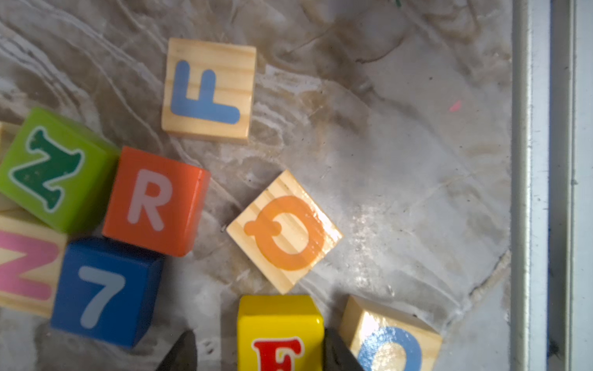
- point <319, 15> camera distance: 107 millimeters
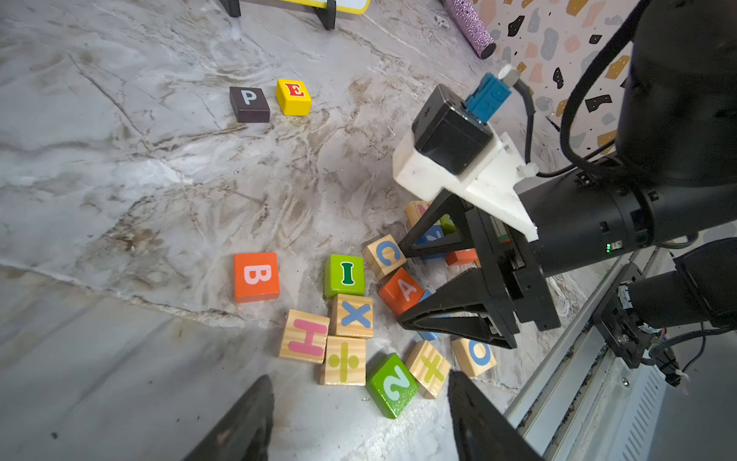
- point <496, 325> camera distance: 157 millimeters
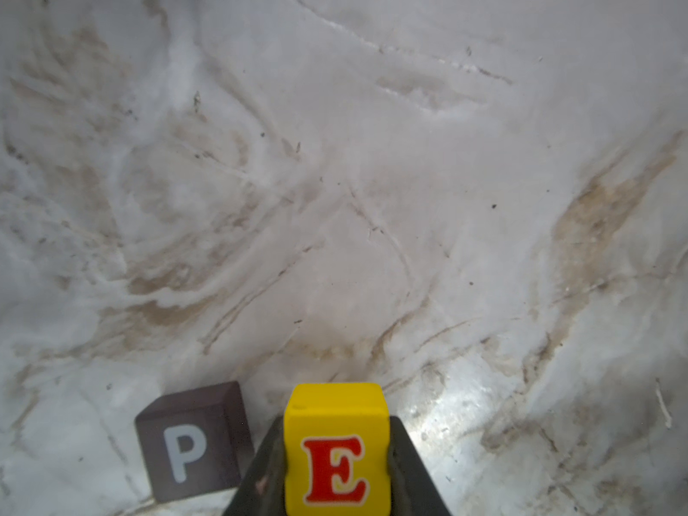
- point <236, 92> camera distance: 102 millimeters
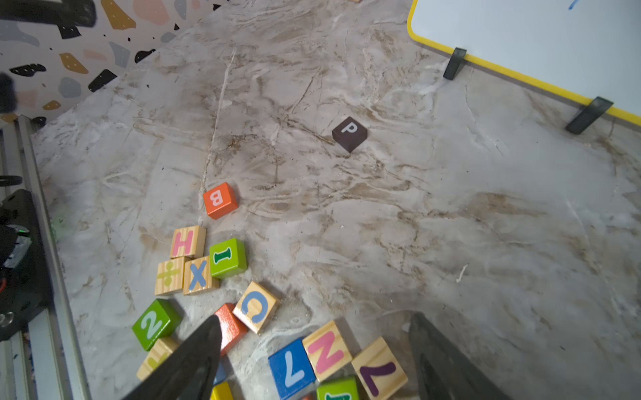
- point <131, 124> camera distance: 360 millimeters
